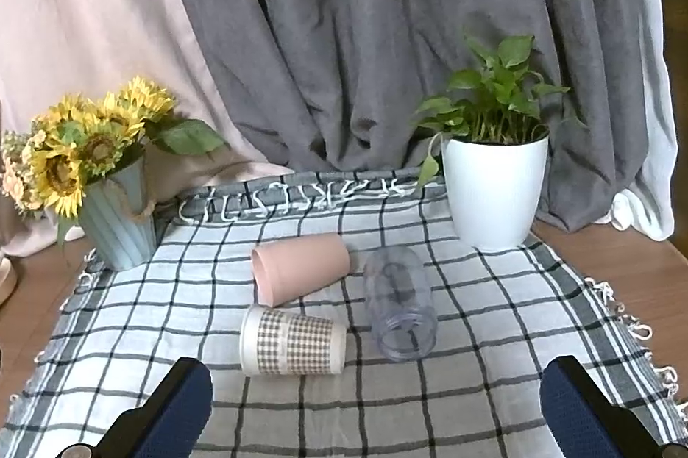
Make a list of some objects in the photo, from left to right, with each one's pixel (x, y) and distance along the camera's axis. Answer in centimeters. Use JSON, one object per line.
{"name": "yellow flower bouquet", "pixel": [80, 141], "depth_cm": 47.5}
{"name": "blue vase", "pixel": [112, 215], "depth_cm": 57.3}
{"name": "patterned paper cup", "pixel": [272, 341], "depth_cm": 40.3}
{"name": "pink cup", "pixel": [285, 270], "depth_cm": 50.6}
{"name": "clear plastic cup", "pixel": [404, 322], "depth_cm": 41.3}
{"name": "green plant in white pot", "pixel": [491, 132], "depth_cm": 54.9}

